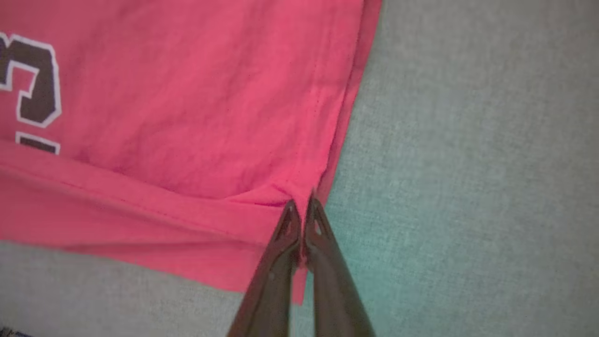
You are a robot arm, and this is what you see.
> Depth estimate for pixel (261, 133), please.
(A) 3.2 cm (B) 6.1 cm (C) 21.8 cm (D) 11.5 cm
D
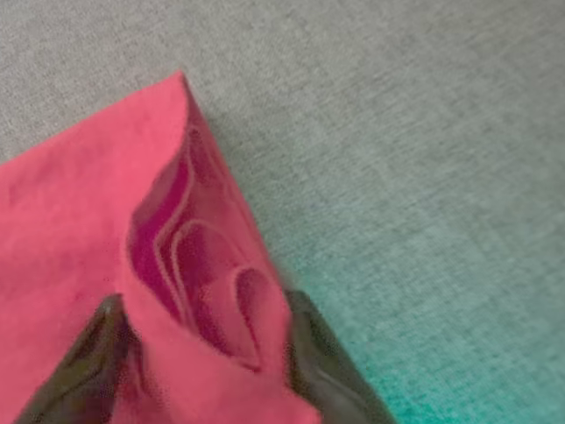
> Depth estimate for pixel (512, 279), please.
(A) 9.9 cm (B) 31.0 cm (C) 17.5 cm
A
